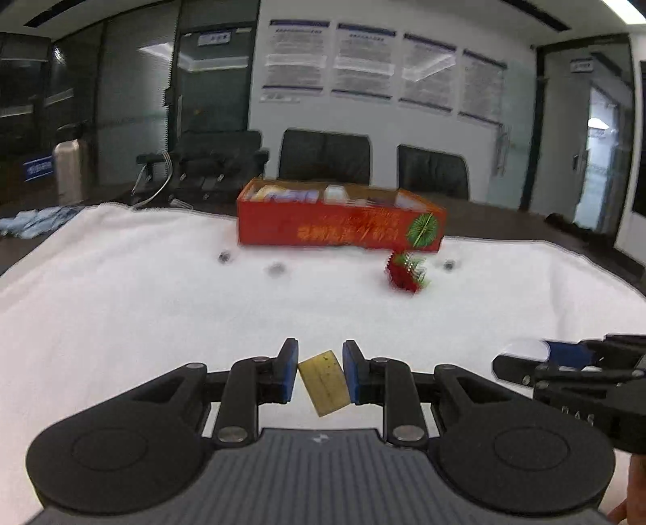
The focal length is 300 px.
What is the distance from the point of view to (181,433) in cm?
5.4

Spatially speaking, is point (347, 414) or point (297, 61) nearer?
point (347, 414)

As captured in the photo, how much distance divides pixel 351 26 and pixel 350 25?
1.6 cm

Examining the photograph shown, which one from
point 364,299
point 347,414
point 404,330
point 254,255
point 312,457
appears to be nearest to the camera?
point 312,457

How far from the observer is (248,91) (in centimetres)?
258.4

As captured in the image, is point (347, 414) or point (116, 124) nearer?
point (347, 414)

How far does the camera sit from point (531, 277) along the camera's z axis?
42.8 cm

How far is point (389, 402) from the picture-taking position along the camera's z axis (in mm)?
75

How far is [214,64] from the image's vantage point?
2434 mm

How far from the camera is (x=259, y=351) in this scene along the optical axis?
23.8 centimetres

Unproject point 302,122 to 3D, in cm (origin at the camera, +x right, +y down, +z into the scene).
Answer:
(-19.1, -148.0, 272.5)

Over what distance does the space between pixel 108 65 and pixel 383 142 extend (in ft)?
11.17

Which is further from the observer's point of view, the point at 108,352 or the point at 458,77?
the point at 458,77

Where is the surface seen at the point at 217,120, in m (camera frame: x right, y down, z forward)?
(-1.080, -1.572, 2.706)

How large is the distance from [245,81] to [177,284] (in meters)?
3.01

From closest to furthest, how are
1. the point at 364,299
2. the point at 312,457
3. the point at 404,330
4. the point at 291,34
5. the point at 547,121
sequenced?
the point at 312,457 < the point at 404,330 < the point at 364,299 < the point at 291,34 < the point at 547,121

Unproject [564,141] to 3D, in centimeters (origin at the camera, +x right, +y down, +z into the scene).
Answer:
(307.9, -165.5, 262.8)

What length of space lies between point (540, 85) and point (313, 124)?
9.278ft

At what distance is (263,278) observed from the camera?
0.35 m

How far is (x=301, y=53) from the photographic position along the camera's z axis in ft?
7.89

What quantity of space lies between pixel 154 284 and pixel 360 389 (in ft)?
1.00

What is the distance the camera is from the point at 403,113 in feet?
8.75

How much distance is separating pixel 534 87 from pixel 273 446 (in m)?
4.09
